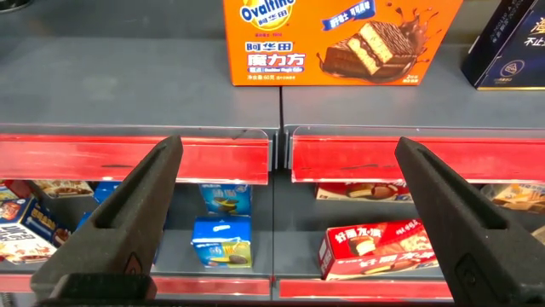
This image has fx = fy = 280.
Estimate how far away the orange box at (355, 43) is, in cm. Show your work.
Actual size ≈ 17.9 cm
Edges: (227, 43), (439, 43)
Apparent size = 439 − 227 = 212 px
Depth = focal length × actual size / apparent size = 280 × 17.9 / 212 = 23.6 cm
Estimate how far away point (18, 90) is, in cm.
25.8
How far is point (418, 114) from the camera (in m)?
0.246
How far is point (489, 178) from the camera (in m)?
0.243
